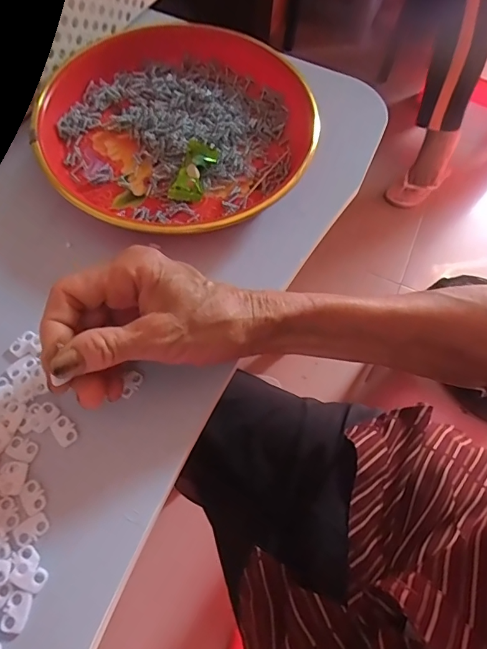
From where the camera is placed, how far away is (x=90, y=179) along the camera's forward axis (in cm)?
35.2

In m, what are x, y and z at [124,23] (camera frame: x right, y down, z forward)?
(-0.114, -0.287, 0.425)

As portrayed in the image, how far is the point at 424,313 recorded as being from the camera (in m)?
0.274

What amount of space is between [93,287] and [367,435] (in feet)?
0.922

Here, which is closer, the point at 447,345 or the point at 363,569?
the point at 447,345

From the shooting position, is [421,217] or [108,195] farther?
[421,217]

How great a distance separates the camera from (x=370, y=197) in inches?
49.91

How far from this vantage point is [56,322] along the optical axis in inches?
9.28

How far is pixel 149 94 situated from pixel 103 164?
0.275 feet

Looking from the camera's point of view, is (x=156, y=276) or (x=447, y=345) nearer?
(x=156, y=276)

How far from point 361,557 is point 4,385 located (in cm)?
29.8

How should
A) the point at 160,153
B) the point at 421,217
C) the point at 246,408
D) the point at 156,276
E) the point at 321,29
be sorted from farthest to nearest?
the point at 321,29 > the point at 421,217 > the point at 246,408 > the point at 160,153 > the point at 156,276

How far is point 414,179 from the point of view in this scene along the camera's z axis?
4.479ft

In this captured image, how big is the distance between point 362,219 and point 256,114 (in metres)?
0.922

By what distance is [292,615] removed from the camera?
32.6 cm

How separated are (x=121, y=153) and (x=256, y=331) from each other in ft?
0.695

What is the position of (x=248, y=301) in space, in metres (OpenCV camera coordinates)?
(0.003, -0.013, 0.257)

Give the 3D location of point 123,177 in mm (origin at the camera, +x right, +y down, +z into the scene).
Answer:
(-96, -117, 356)

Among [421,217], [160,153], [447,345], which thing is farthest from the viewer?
[421,217]

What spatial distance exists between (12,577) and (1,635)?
0.085ft

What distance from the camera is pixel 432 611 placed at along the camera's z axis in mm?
269

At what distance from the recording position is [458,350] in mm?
284

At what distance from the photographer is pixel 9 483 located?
0.254 meters
